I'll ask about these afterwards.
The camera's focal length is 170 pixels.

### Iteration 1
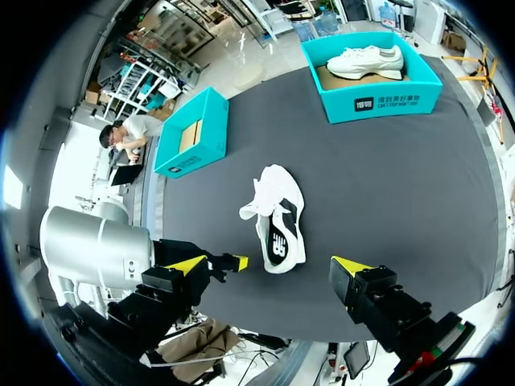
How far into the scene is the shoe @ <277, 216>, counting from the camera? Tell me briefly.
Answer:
Roughly 15.4 inches.
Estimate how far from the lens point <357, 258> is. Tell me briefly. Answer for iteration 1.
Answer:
Approximately 14.5 inches.

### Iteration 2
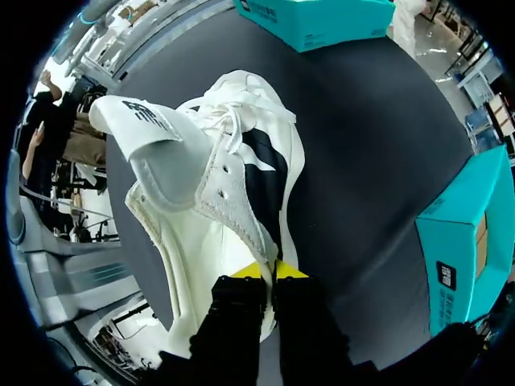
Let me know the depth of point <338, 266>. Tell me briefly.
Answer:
Maybe 9.3 inches.
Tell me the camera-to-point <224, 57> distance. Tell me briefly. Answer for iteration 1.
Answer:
The camera is 93.4 inches from point <224, 57>.
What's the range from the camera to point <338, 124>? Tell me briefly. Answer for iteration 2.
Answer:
Estimated at 9.7 inches.

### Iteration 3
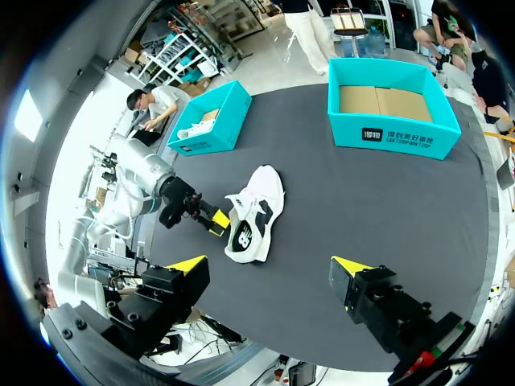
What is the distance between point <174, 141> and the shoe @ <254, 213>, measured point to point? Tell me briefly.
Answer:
~25.4 inches
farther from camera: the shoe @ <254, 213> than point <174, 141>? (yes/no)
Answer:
no
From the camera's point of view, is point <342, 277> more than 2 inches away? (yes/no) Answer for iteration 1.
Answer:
yes
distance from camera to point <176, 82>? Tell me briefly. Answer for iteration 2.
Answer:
Estimated at 12.5 inches.

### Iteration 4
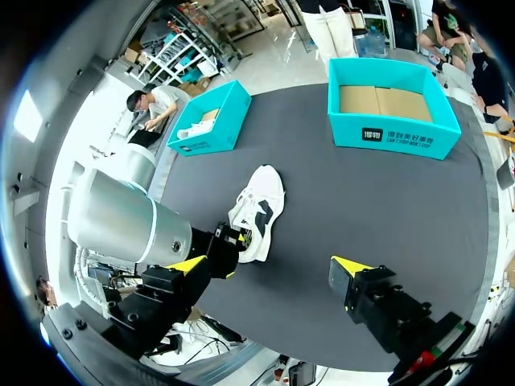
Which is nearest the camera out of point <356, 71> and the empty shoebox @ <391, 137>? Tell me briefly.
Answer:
The empty shoebox @ <391, 137>, I think.
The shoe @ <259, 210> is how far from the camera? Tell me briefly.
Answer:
It's 17.2 inches away.
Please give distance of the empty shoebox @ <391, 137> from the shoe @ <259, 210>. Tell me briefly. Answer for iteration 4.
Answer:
About 15.9 inches.
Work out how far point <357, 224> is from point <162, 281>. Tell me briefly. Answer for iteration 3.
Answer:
Looks like 16.6 inches.
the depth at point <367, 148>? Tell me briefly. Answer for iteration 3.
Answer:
Depth: 16.5 inches.
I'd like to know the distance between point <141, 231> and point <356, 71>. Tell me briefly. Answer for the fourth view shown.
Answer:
I get 28.4 inches.
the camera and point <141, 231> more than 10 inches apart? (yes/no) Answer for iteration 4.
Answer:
no
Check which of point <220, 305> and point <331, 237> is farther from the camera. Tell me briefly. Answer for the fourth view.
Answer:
Point <220, 305> is the farther one.
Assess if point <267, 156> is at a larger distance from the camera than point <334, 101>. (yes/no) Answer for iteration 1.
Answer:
yes
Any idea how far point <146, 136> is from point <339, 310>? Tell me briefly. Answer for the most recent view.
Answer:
It comes to 67.8 inches.
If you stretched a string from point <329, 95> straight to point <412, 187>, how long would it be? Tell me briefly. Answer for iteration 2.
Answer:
Approximately 8.7 inches.
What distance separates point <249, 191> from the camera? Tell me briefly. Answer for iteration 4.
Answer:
The depth is 18.1 inches.
